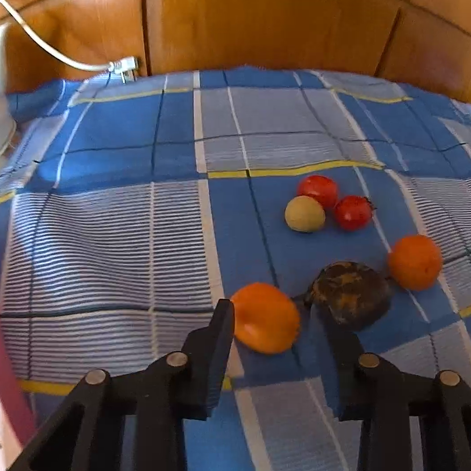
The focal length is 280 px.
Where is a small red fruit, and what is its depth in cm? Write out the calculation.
Location: (354, 211)
Opposite edges: (340, 199), (365, 224)
Apparent size = √((365 − 340)² + (224 − 199)²) = 35 px
Actual size ≈ 2.6 cm
Distance = focal length × actual size / apparent size = 280 × 2.6 / 35 = 20.8 cm
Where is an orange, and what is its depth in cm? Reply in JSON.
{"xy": [267, 318], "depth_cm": 13.0}
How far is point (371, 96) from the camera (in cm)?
34.4
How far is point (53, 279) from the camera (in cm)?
13.7
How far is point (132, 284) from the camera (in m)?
0.151
